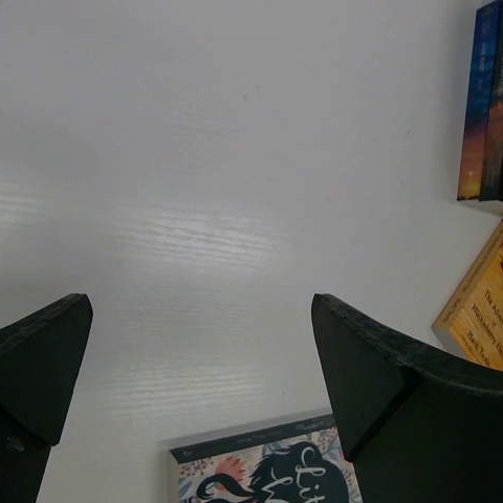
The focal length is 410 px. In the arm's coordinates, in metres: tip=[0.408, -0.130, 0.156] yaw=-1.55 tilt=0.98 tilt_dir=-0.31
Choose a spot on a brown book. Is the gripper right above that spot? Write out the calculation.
Brown book: pixel (481, 325)
Going straight down, the gripper lands at: (116, 284)
Offset right in the image ≈ 0.379 m
Offset up in the image ≈ -0.054 m
Image right, in the arm's axes = (cos(yaw), sin(yaw)) = (cos(-1.55), sin(-1.55)) = (0.021, -1.000)
Image up, in the arm's axes = (-sin(yaw), cos(yaw)) = (1.000, 0.021)
Move = offset right × image right + offset up × image up = 0.379 × (0.021, -1.000) + (-0.054) × (1.000, 0.021) = (-0.046, -0.380) m
Goal = tip + move = (0.408, -0.130) + (-0.046, -0.380) = (0.362, -0.510) m
Length of the move = √((-0.046)² + (-0.380)²) = 0.383 m
Lined up (within 0.02 m)? 0.383 ≥ 0.02, so no
